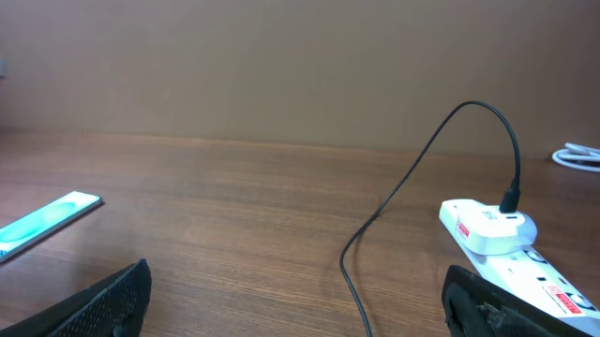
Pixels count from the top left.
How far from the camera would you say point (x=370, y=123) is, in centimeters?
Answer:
58.9 centimeters
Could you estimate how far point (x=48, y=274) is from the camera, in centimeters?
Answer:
33.6 centimeters
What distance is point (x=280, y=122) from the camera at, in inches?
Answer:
24.9 inches
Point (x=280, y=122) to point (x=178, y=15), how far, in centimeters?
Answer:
28.1 centimeters
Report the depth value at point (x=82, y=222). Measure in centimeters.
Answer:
42.2 centimeters
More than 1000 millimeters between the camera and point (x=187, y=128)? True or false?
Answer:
false
